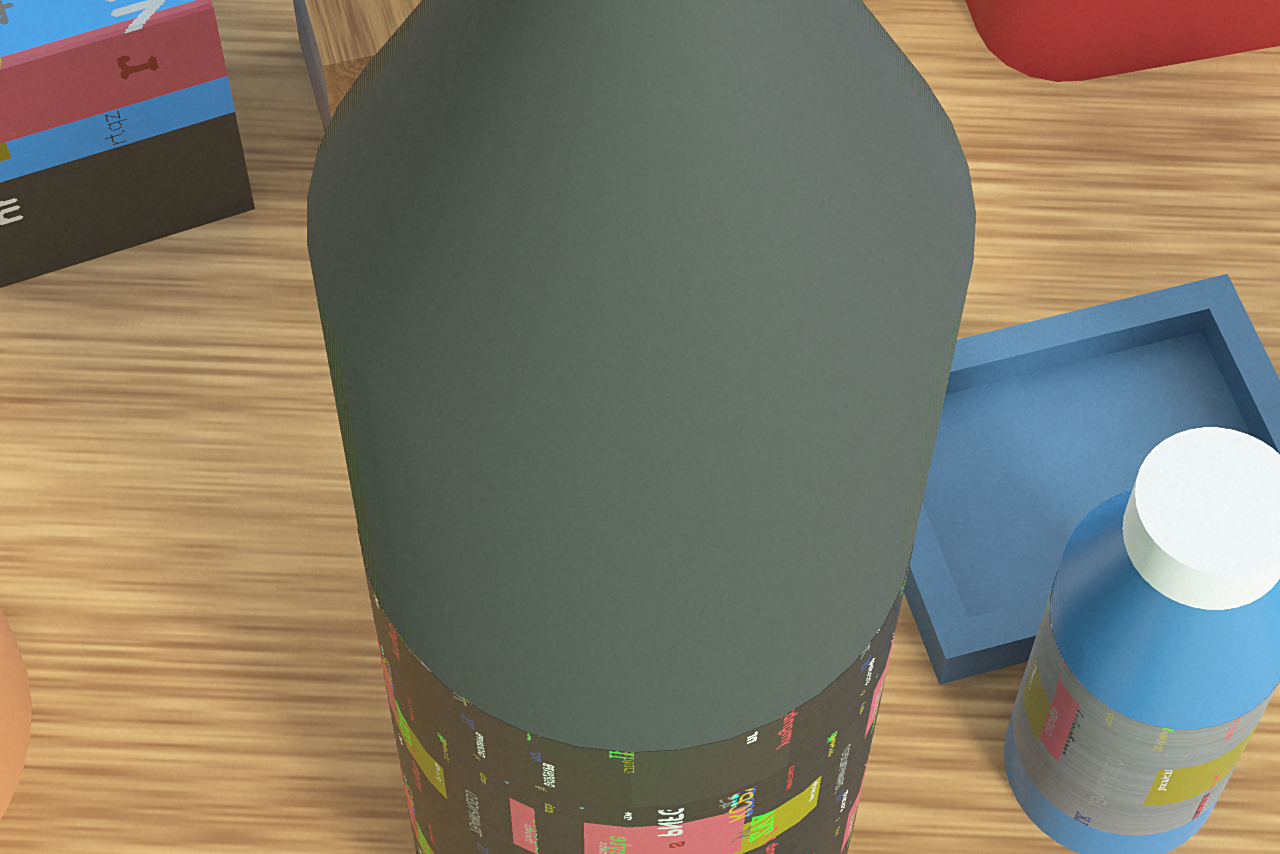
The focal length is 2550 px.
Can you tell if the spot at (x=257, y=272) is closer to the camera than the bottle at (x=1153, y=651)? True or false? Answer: false
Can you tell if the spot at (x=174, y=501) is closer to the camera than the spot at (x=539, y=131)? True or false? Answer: false
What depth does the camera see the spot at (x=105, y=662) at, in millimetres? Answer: 556 mm
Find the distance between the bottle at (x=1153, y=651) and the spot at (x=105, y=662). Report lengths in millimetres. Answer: 230 mm
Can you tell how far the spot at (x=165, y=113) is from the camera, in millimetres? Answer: 577 mm
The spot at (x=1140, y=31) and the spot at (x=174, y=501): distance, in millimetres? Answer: 262 mm
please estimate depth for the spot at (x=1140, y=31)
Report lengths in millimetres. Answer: 629 mm
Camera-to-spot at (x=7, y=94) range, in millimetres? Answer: 552 mm
